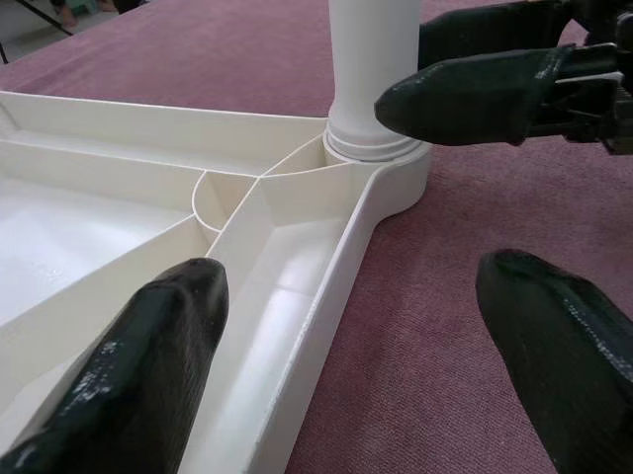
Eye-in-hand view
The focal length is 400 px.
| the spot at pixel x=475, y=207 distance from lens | 21.7 cm |
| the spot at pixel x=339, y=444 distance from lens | 14.1 cm |
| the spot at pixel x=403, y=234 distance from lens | 21.3 cm |
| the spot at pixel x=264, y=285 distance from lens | 18.7 cm |
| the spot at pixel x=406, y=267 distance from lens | 19.7 cm |
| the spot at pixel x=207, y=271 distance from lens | 9.0 cm |
